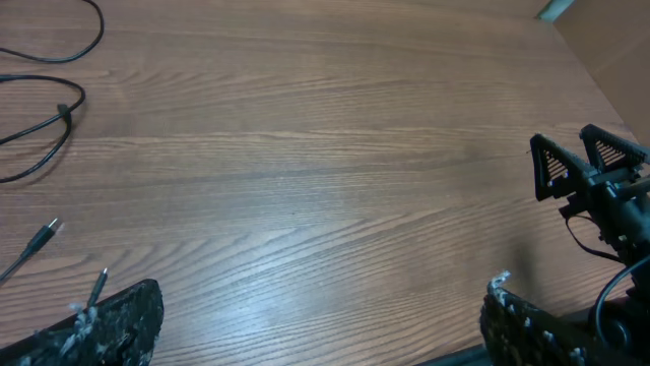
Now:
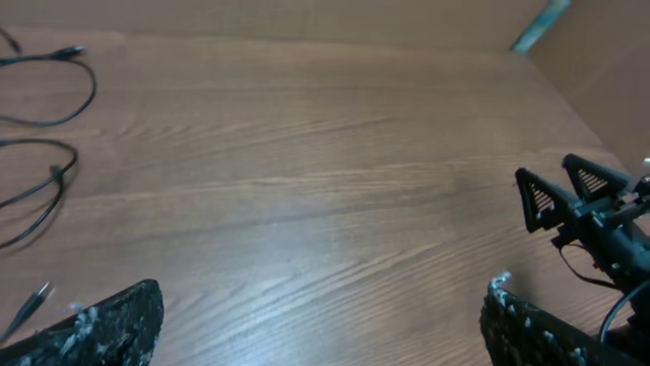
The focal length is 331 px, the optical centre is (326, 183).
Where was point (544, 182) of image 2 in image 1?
[560, 150]
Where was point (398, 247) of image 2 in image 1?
[403, 209]
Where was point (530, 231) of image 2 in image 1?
[539, 199]
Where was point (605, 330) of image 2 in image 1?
[602, 300]
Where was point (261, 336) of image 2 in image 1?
[263, 283]
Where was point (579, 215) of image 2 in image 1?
[593, 183]
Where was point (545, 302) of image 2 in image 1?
[544, 275]
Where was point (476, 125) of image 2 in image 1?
[493, 94]
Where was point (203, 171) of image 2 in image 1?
[212, 120]
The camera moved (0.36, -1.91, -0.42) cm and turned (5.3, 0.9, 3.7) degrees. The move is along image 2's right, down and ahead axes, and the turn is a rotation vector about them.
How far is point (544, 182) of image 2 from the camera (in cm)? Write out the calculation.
Same point in image 1: (560, 150)
Lens distortion: small
Corrected for the turn = (560, 150) rotated by (-5.3, -0.9, -3.7) degrees = (549, 166)
Shift in y = 166 - 182 = -16 px
Pixels from centre = 166 - 183 = -17 px
Depth = (focal length * move down - pixels from centre * move ahead) / shift = (331 * (-1.91) - (-17) * (-0.42)) / (-16) = (-632.21 - 7.14) / (-16) = -639.35 / (-16) = 40.0 cm
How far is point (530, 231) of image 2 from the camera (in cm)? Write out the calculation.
Same point in image 1: (539, 199)
Lens distortion: small
Corrected for the turn = (539, 199) rotated by (-5.3, -0.9, -3.7) degrees = (535, 216)
Shift in y = 216 - 231 = -15 px
Pixels from centre = 216 - 183 = 33 px
Depth = (focal length * move down - pixels from centre * move ahead) / shift = (331 * (-1.91) - 33 * (-0.42)) / (-15) = (-632.21 - (-13.86)) / (-15) = -618.35 / (-15) = 41.2 cm
